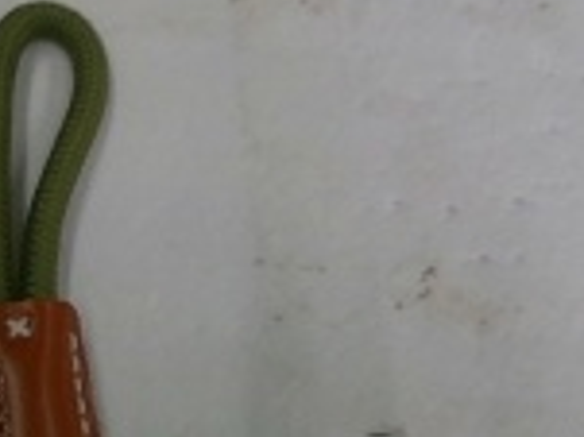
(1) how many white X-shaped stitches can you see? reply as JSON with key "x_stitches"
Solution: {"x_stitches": 1}
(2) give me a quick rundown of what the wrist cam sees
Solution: A green cord loop comes out of an orange-brown leather piece with white stitching, cut off by the left edge. The rest is mostly a pale, stained surface with small dark specks. A bit of something dark just shows at the bottom edge.
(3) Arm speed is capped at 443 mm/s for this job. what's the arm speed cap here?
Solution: 443 mm/s
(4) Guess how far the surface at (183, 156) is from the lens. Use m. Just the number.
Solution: 0.171
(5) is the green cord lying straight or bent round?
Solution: The green cord is bent round into a loop.
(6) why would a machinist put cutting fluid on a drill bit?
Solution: It cools and lubricates the cut, so the bit stays sharp longer and chips clear more easily.
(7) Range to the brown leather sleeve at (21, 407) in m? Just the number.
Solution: 0.131
